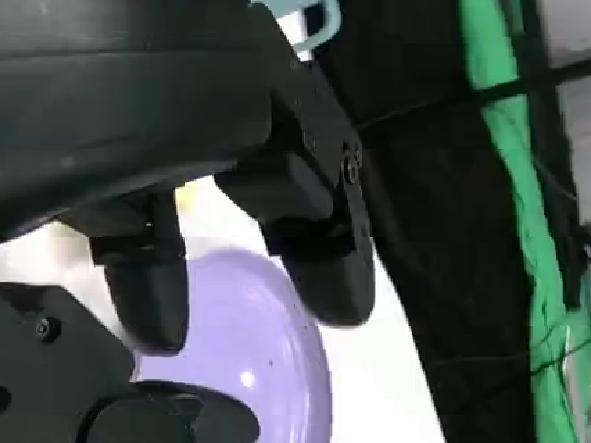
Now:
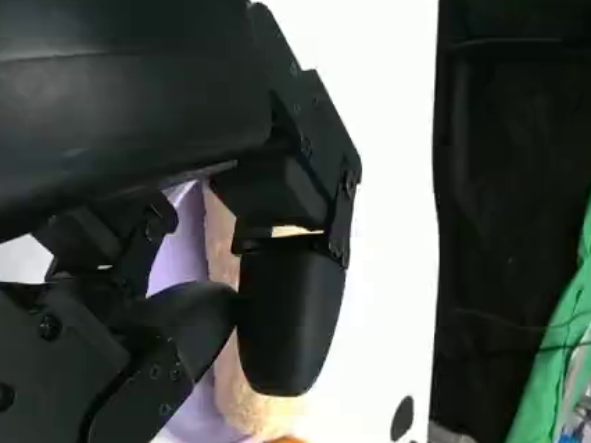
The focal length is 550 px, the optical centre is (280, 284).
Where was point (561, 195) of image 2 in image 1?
[491, 226]
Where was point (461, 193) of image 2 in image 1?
[403, 254]
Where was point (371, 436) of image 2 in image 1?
out of view
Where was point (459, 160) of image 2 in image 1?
[391, 226]
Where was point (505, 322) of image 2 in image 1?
[490, 358]
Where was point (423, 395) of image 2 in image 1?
out of view
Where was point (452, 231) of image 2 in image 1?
[409, 290]
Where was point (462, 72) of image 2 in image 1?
[365, 152]
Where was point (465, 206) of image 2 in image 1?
[411, 264]
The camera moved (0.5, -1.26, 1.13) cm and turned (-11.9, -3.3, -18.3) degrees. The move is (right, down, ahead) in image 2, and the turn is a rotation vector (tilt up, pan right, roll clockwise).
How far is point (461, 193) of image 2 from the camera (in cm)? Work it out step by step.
Match in image 1: (403, 254)
Lens distortion: small
Corrected for the turn = (403, 254) rotated by (11.9, 3.3, 18.3) degrees = (462, 185)
Parallax in y = 185 - 193 = -8 px, too small to triangulate
Depth ≈ 84.8 cm
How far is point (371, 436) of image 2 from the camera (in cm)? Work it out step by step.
Match in image 1: out of view, so can't triangulate
Depth ≈ 57.2 cm
